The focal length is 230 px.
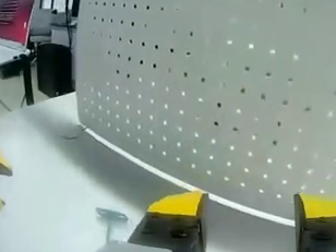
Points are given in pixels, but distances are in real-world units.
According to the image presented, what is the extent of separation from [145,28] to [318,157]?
0.918ft

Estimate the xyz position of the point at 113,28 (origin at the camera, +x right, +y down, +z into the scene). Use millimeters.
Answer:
(-95, -147, 340)

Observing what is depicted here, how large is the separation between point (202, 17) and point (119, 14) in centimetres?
14.9

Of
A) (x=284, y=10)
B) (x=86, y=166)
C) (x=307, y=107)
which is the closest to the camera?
(x=284, y=10)

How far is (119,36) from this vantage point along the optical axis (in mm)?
337

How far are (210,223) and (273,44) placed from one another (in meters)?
0.244

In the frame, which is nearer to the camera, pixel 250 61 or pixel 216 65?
pixel 250 61

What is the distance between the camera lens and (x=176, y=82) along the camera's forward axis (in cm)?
29.9

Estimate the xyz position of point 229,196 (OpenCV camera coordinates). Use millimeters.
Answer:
(83, 103, 318)

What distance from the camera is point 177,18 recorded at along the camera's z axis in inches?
10.49

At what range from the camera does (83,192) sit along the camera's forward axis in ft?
1.092

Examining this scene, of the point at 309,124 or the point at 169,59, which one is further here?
the point at 169,59

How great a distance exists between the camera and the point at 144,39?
12.14 inches

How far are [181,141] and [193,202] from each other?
0.744 feet

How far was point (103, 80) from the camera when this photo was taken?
0.391 m

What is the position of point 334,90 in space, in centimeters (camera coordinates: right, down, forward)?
(16.6, -3.3, 18.7)

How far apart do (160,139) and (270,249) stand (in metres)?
0.218

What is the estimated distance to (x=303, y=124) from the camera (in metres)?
0.220

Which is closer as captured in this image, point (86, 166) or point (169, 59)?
point (169, 59)

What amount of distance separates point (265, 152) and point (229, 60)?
4.65 inches

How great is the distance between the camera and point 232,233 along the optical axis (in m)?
0.279

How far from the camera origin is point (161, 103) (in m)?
0.326

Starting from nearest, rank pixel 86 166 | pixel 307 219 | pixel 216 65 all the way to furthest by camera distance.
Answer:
1. pixel 307 219
2. pixel 216 65
3. pixel 86 166
